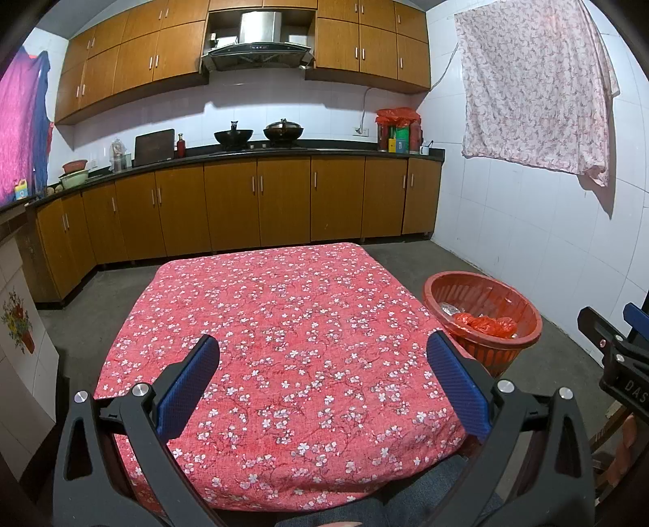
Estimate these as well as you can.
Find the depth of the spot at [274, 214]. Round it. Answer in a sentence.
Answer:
It's roughly 174 cm from the lens.
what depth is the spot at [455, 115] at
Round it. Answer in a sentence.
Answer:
It's roughly 157 cm from the lens.
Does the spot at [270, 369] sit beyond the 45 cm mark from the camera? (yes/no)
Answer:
no
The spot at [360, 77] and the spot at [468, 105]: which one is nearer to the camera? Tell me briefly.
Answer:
Going with the spot at [468, 105].
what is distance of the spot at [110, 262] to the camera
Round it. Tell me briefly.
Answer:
Depth: 149 cm.
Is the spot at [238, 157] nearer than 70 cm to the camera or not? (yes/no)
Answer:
no
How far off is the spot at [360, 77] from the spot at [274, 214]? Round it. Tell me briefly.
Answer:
Best guess: 142 cm.
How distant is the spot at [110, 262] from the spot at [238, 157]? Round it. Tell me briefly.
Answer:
Estimated: 136 cm.
